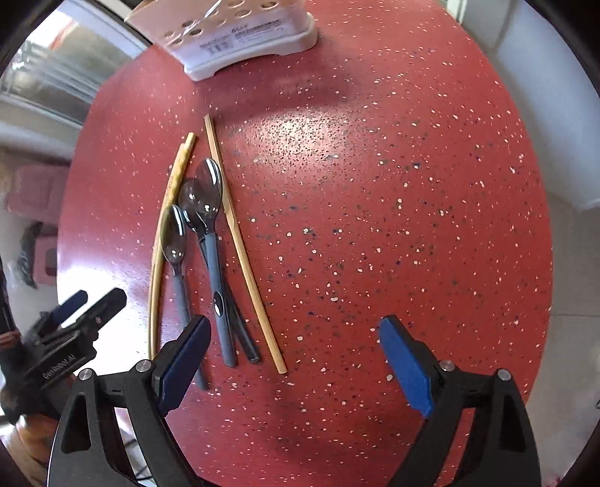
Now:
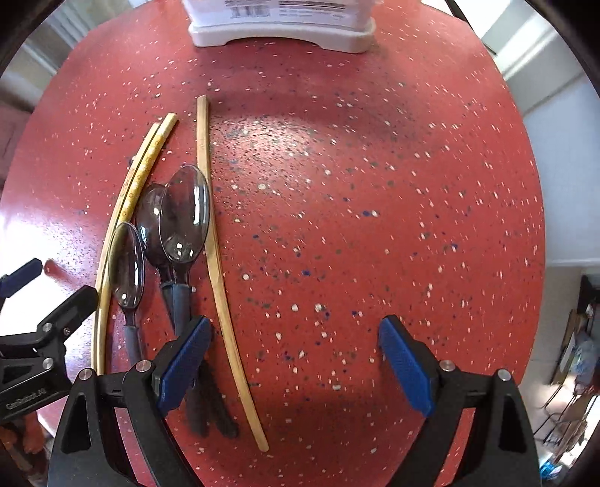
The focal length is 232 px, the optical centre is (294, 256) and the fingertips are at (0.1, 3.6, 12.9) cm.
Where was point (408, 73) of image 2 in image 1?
[352, 49]
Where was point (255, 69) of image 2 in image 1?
[239, 86]
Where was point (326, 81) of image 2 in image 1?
[288, 78]
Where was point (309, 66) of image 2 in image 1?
[275, 72]
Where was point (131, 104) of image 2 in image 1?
[160, 133]
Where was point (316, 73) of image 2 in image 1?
[281, 75]
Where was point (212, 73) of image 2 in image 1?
[210, 98]
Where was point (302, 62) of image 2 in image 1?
[269, 71]
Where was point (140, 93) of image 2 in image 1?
[164, 124]
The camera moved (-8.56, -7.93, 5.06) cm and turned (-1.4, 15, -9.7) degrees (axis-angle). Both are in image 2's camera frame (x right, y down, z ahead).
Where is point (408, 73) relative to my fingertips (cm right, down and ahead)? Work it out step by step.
In image 1: (352, 49)
Lens distortion: too large to triangulate
Depth ≈ 11.0 cm
Right of the camera ≈ 8.0 cm
Down from the camera ≈ -13.0 cm
Offset = (right, down, depth) - fingertips = (8.0, -13.0, 11.0) - (0.1, 3.6, 12.9) = (7.9, -16.6, -1.9) cm
Would the fingertips close on that exact spot? no
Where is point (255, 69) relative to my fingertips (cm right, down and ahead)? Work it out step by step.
In image 1: (239, 86)
Lens distortion: too large to triangulate
Depth ≈ 11.0 cm
Right of the camera ≈ -2.5 cm
Down from the camera ≈ -11.9 cm
Offset = (right, down, depth) - fingertips = (-2.5, -11.9, 11.0) - (0.1, 3.6, 12.9) = (-2.6, -15.5, -1.9) cm
Would the fingertips close on that exact spot? no
